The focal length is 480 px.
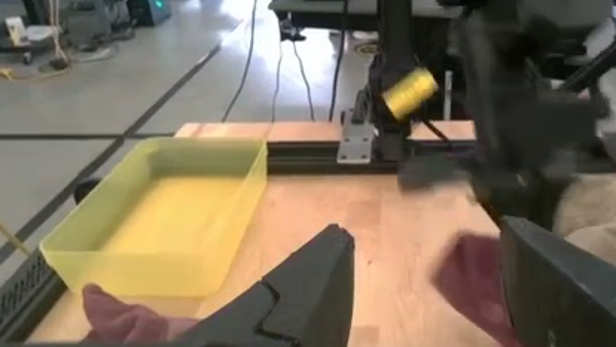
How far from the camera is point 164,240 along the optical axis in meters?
0.637

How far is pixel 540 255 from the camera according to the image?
3.12 inches

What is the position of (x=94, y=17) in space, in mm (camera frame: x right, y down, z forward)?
(-1940, -1447, 4661)

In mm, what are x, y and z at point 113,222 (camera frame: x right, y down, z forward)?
(-242, 61, 655)

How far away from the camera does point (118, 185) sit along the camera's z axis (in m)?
0.674

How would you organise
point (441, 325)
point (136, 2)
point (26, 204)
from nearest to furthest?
point (441, 325), point (26, 204), point (136, 2)

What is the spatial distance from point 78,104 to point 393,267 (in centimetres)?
330.6

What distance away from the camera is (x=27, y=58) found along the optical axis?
163.03 inches

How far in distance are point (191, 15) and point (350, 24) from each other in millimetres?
4466

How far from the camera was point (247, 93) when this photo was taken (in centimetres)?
328.1

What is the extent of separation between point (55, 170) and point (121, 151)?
0.314 metres

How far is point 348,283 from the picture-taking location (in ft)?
0.310

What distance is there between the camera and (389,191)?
2.239 feet

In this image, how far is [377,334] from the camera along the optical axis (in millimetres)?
476

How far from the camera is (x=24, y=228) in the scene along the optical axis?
223.2 centimetres

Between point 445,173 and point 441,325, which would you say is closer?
point 445,173

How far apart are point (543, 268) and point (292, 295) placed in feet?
0.140

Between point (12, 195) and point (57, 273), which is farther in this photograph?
point (12, 195)

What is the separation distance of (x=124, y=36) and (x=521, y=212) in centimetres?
491.9

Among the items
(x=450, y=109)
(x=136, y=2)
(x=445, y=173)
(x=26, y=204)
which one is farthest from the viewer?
(x=136, y=2)

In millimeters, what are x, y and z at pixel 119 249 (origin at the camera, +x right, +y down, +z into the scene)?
(-226, 92, 632)

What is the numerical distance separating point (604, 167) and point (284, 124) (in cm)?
61.2

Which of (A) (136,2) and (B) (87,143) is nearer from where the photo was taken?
(B) (87,143)
